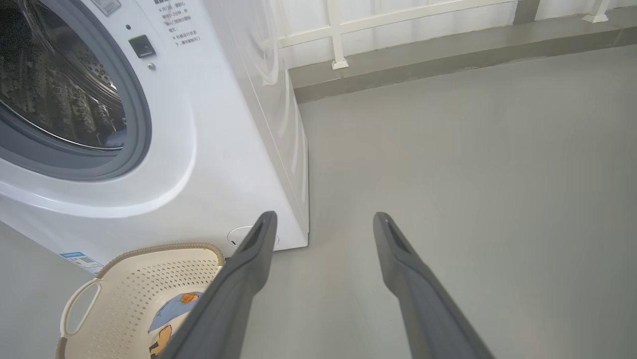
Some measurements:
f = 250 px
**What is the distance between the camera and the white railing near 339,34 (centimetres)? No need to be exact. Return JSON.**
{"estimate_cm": 106}

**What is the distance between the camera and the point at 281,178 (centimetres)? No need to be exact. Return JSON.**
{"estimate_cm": 43}

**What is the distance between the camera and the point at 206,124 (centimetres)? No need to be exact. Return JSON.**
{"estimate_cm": 34}

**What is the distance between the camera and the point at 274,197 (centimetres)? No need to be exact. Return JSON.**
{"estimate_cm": 45}

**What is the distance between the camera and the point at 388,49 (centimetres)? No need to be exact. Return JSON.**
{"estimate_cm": 118}

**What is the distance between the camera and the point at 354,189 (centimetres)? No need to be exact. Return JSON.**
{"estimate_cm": 70}

